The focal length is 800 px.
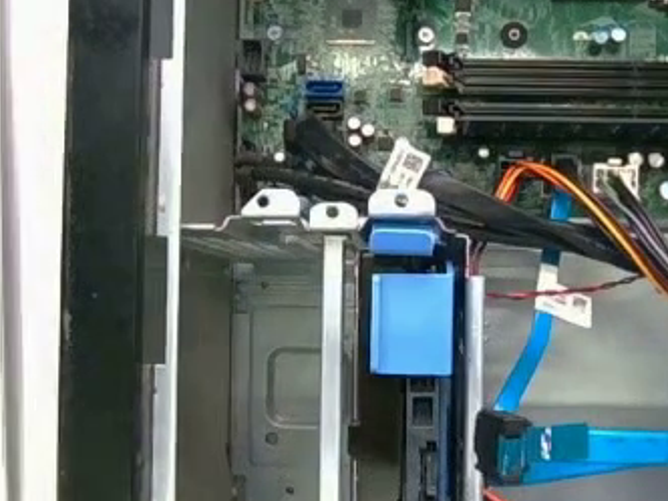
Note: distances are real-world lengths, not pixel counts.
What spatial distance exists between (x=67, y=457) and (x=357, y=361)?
0.075 m

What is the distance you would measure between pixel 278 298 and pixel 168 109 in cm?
17.1

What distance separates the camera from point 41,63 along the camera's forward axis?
15.60 inches

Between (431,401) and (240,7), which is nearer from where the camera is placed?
(431,401)

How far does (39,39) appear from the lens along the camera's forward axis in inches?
15.63

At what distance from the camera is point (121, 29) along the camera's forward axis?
0.204 m

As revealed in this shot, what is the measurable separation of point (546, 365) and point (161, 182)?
0.710 ft

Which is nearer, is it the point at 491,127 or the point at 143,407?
the point at 143,407

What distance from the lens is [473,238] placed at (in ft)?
0.959

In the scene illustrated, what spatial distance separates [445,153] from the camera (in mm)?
351

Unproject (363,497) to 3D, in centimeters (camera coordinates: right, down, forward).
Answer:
(0.8, 6.6, 21.1)

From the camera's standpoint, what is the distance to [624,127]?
319 millimetres

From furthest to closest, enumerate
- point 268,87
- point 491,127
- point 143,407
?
1. point 268,87
2. point 491,127
3. point 143,407

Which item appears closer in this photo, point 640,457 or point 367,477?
point 640,457

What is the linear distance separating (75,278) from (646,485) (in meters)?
0.270

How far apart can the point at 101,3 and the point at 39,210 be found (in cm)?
20.8

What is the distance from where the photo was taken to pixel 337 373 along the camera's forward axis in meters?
0.211

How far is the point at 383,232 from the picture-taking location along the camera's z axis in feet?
0.670

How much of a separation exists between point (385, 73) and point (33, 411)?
0.741 feet

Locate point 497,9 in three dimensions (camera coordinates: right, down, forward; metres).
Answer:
(0.073, -0.107, 0.354)

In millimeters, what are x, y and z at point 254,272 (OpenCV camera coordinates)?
(-35, 10, 371)

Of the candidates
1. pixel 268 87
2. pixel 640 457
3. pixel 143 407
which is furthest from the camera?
pixel 268 87

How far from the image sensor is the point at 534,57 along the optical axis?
350 millimetres
